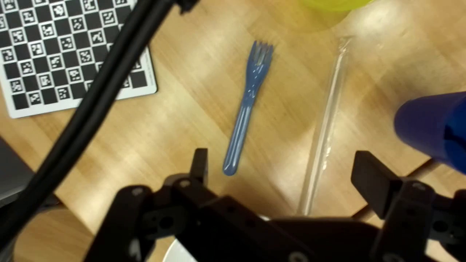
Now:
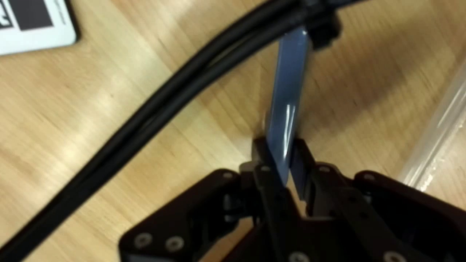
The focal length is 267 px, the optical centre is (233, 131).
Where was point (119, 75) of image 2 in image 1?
[173, 107]
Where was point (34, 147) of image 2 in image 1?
[125, 146]
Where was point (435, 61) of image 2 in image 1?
[318, 94]
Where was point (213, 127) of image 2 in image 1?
[218, 131]
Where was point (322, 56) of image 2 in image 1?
[267, 94]
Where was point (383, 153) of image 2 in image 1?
[305, 141]
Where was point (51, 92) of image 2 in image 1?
[139, 117]
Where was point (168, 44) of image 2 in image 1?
[197, 92]
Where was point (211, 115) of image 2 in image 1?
[217, 124]
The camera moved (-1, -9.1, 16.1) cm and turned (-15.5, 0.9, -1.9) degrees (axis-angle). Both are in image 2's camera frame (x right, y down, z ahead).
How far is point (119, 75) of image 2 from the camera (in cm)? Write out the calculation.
Same point in image 1: (173, 107)
Lens distortion: small
Without the rotation = (173, 107) rotated by (15.5, -0.9, 1.9) degrees = (167, 28)
Parallax in x = 167 - 119 = 48 px
Pixels from centre = 167 - 233 = -66 px
Depth = (focal length * move right - pixels from centre * move ahead) / parallax = (267 * (-1) - (-66) * 16.1) / 48 = (-267 - (-1062.6)) / 48 = 795.6 / 48 = 16.6 cm
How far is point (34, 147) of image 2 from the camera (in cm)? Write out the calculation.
Same point in image 1: (125, 146)
Lens distortion: small
Without the rotation = (125, 146) rotated by (15.5, -0.9, 1.9) degrees = (118, 69)
Parallax in x = 118 - 34 = 84 px
Pixels from centre = 118 - 233 = -115 px
Depth = (focal length * move right - pixels from centre * move ahead) / parallax = (267 * (-1) - (-115) * 16.1) / 84 = (-267 - (-1851.5)) / 84 = 1584.5 / 84 = 18.9 cm
